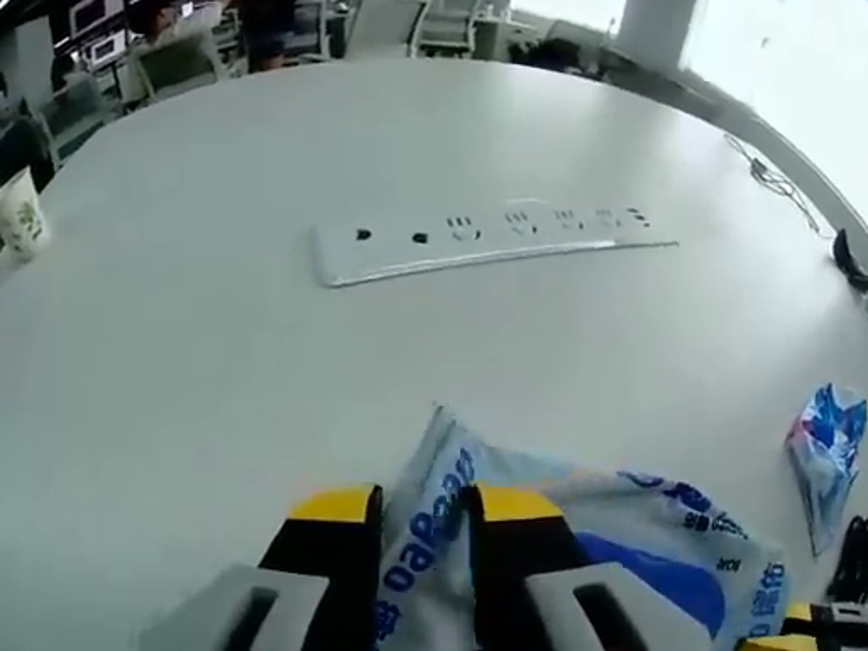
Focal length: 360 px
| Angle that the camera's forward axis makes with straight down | 37° |
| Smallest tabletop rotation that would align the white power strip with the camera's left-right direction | 17° |
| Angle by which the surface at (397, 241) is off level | 0° |
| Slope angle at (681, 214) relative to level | 0° |
